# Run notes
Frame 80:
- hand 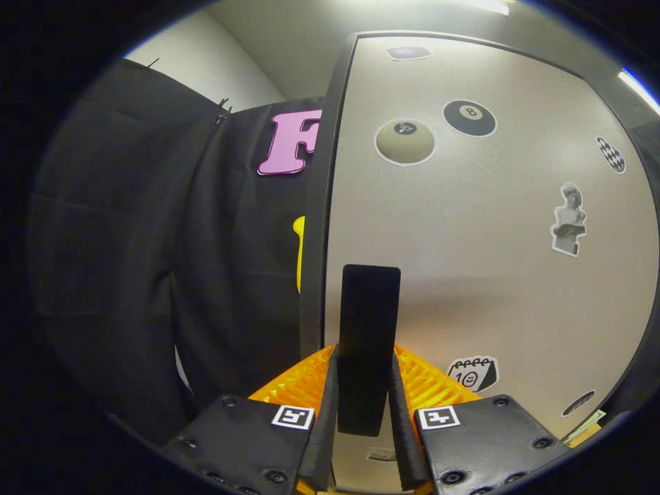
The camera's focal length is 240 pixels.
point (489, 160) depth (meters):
0.127
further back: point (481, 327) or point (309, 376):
point (481, 327)
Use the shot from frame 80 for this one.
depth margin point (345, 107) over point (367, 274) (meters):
0.054
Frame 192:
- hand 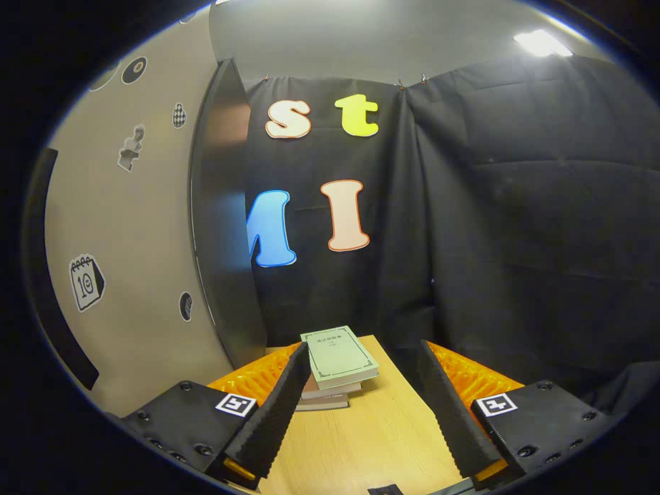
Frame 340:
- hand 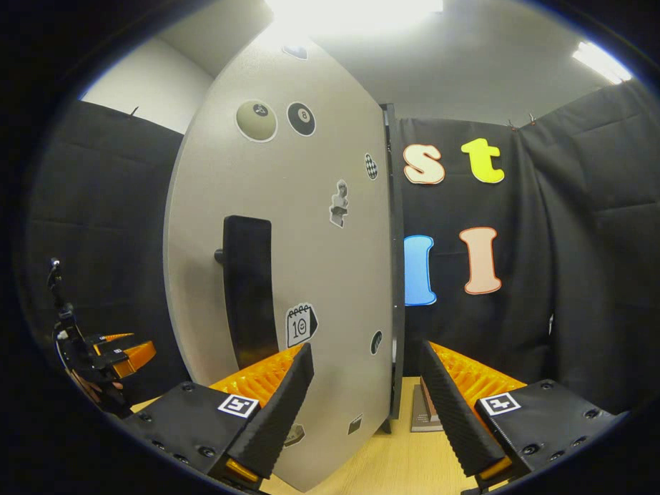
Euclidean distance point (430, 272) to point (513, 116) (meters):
1.180
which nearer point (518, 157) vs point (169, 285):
point (169, 285)
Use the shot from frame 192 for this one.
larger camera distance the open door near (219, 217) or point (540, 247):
point (540, 247)
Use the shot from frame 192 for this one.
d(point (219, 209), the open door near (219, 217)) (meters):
0.017
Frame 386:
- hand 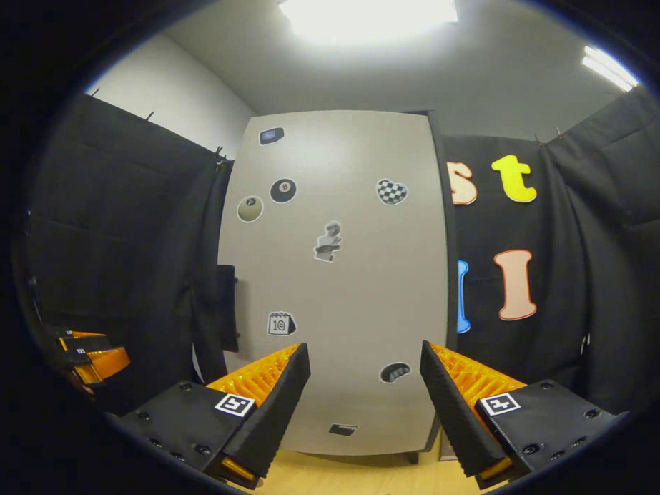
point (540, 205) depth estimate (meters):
0.645
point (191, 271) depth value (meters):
0.972
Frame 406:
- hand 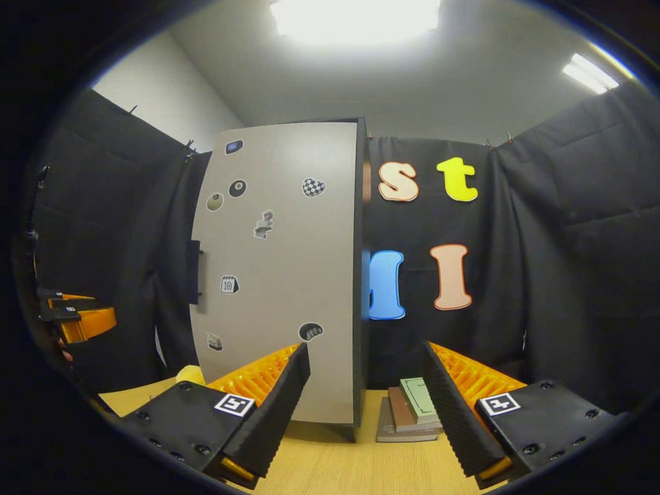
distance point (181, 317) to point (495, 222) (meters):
1.510
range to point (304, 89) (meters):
1.854
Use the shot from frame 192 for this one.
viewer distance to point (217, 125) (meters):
0.339
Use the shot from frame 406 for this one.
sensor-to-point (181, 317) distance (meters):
0.845
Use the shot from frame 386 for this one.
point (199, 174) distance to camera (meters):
1.197
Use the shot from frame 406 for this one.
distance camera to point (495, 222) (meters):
0.816
